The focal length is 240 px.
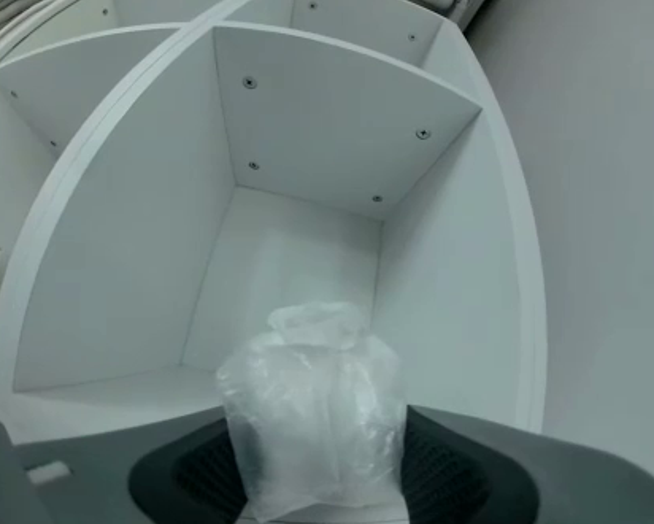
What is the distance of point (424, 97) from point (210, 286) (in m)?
0.337

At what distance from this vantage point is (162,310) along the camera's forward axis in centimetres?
21.4

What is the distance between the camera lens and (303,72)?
0.193 meters

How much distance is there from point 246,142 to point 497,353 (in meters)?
0.335

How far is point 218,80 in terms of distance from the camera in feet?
0.670

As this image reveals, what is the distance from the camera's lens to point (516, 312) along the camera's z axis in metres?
0.119

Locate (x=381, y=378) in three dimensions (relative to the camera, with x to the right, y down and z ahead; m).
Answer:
(0.019, 0.040, 0.075)

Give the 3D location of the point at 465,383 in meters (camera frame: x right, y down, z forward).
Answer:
(0.097, 0.082, 0.138)

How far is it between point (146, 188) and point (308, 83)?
6.63 inches

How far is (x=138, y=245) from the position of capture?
0.525ft

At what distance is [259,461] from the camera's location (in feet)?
0.215

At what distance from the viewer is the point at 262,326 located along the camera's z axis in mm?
314

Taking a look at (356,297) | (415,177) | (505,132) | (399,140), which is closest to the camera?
(505,132)

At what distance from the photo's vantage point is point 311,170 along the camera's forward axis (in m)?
0.319

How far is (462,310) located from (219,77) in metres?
0.308

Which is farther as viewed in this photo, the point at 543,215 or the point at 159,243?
the point at 543,215

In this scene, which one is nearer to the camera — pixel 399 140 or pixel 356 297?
pixel 399 140

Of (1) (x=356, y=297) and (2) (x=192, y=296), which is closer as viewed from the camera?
(2) (x=192, y=296)

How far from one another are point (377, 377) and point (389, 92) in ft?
0.773

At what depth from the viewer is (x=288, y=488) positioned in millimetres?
64

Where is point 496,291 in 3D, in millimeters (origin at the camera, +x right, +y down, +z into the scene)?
(113, 18, 139)

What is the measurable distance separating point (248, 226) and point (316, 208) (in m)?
0.111

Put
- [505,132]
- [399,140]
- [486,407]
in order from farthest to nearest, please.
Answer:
[399,140], [505,132], [486,407]
